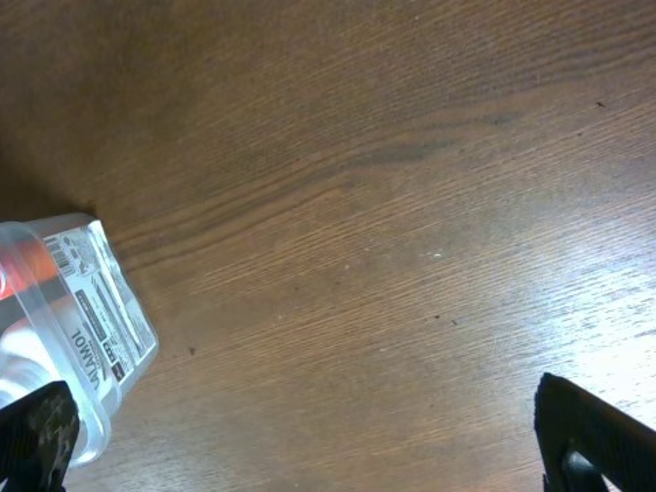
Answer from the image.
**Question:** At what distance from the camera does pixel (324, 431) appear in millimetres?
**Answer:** Roughly 312 millimetres.

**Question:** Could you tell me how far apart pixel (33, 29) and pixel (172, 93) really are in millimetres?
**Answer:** Roughly 99 millimetres.

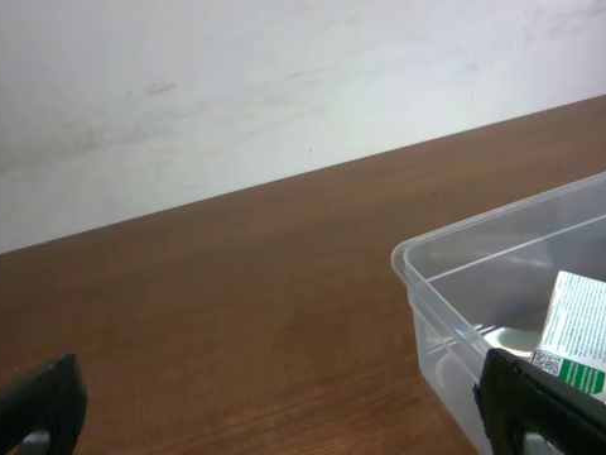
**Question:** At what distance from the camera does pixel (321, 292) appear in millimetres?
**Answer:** Roughly 388 millimetres.

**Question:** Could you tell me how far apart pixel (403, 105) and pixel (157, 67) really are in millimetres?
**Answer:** Roughly 355 millimetres.

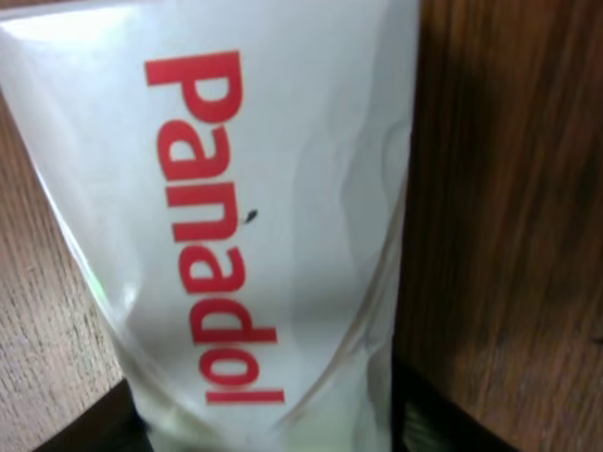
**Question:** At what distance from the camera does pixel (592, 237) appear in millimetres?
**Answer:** Roughly 85 millimetres.

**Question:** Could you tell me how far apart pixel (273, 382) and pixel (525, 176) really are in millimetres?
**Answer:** Roughly 61 millimetres.

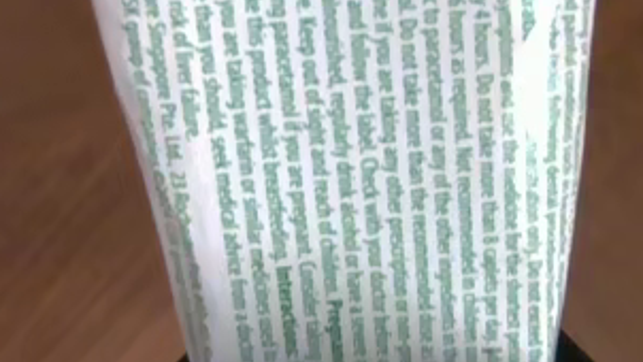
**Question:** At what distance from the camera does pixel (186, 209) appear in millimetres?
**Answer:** Roughly 68 millimetres.

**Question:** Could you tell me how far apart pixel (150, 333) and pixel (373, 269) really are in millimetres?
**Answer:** Roughly 126 millimetres.

